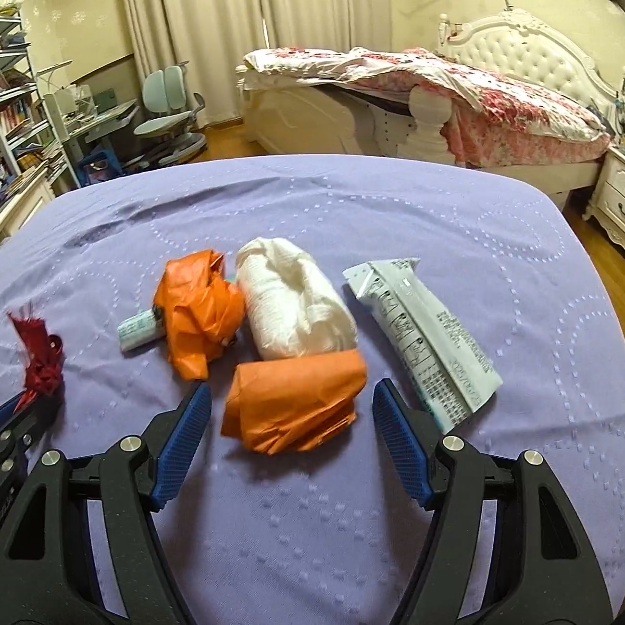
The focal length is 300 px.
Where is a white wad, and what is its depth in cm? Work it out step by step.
Pixel: (293, 303)
Edges: (246, 311), (332, 285)
Span in pixels = sqrt((332 - 246)**2 + (311 - 285)**2) = 90 px
True span ~ 3.9 cm
Distance from the camera = focal length * true span / span in pixels = 300 * 3.9 / 90 = 13.0 cm
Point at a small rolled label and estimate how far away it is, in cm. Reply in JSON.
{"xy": [139, 332], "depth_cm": 14.7}
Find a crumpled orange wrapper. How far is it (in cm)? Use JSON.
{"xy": [297, 399], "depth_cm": 10.0}
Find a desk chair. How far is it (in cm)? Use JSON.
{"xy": [168, 125], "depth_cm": 164.6}
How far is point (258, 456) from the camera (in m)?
0.111
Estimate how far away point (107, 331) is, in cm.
16.4
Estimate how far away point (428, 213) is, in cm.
19.8
